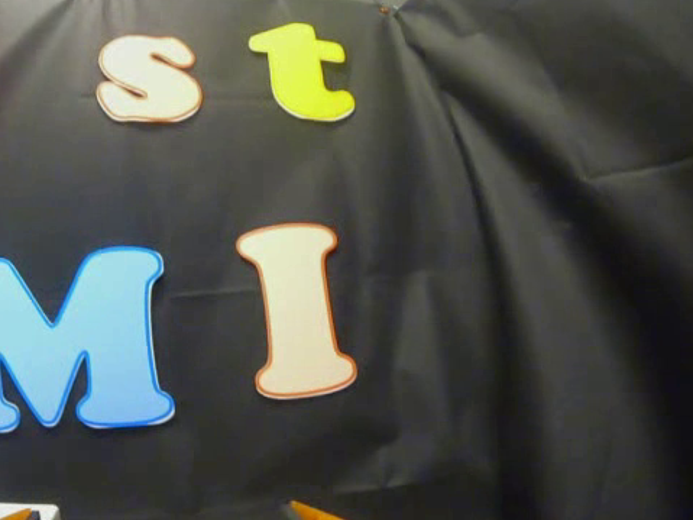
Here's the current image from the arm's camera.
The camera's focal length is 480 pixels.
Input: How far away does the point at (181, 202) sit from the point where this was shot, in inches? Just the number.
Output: 26.8
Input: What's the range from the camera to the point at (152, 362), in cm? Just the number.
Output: 60.5
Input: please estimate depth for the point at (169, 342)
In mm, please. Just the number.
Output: 624
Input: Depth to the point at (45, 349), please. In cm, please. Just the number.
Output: 53.7
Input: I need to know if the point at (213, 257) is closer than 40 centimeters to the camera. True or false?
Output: False
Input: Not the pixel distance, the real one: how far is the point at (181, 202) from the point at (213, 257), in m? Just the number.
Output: 0.111
